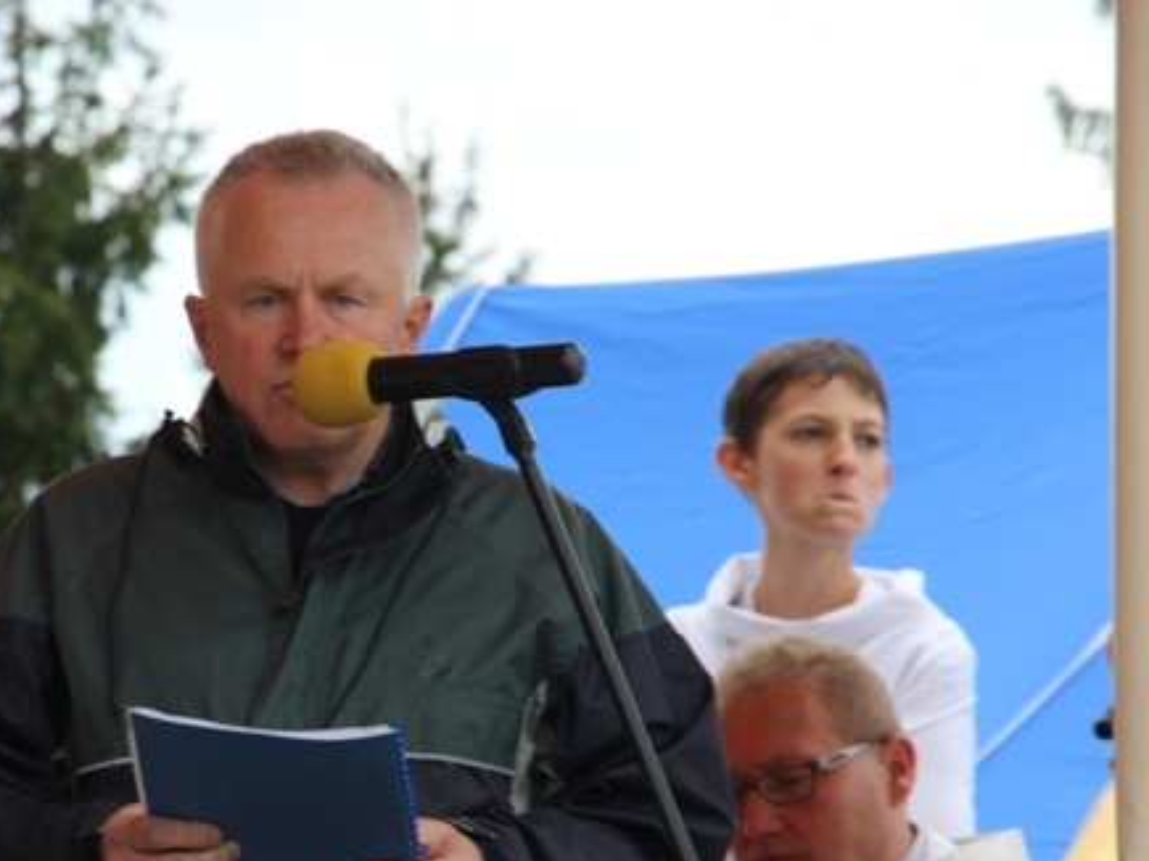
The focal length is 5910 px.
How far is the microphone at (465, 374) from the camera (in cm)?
570.0
